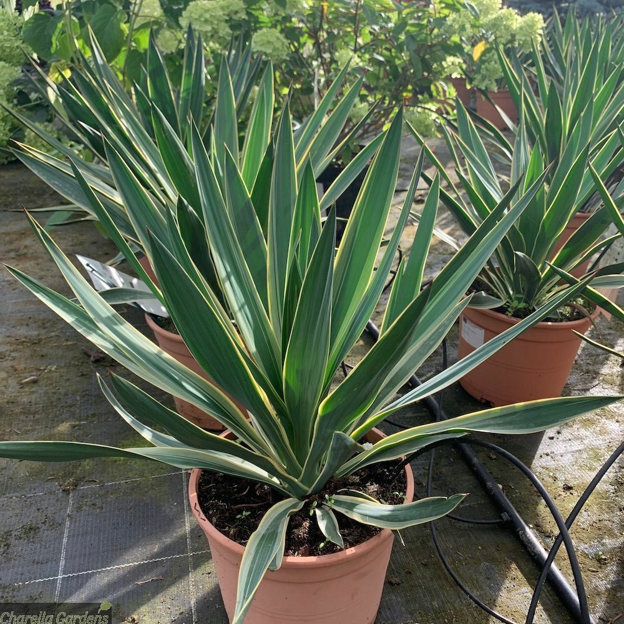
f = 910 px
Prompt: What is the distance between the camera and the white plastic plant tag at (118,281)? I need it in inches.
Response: That's 62.4 in.

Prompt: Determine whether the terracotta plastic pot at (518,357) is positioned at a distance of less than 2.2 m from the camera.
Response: yes

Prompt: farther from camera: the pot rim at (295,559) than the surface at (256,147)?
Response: no

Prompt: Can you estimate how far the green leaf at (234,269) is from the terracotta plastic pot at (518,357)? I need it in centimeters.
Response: Estimated: 69.4 cm.

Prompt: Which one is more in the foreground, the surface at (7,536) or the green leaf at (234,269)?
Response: Should be the green leaf at (234,269).

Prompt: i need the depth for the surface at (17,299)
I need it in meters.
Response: Somewhere near 2.089 m.

